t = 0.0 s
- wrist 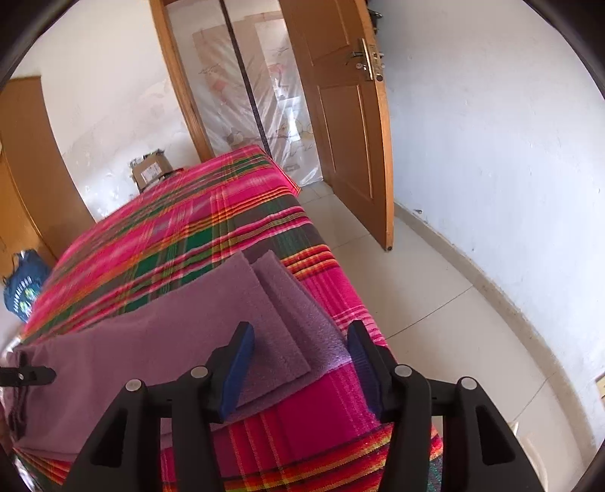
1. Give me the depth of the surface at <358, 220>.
1.395 meters
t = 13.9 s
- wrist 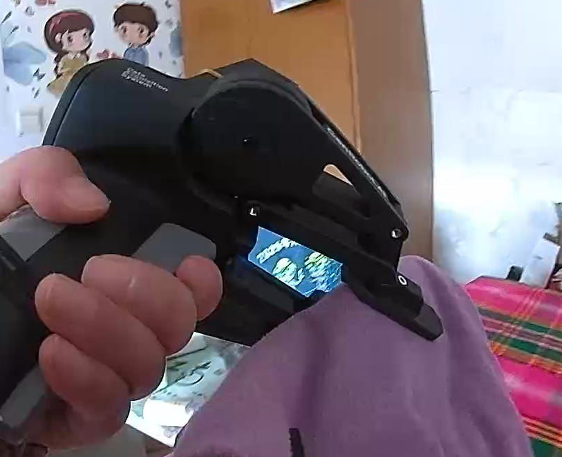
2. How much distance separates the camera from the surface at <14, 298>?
0.083 meters
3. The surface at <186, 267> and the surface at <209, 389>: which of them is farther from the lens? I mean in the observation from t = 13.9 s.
the surface at <209, 389>
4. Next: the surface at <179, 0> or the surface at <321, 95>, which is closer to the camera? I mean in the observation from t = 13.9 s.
the surface at <321, 95>
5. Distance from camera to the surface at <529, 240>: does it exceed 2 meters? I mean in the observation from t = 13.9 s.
nope
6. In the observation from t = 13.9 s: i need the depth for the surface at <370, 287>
0.173 meters
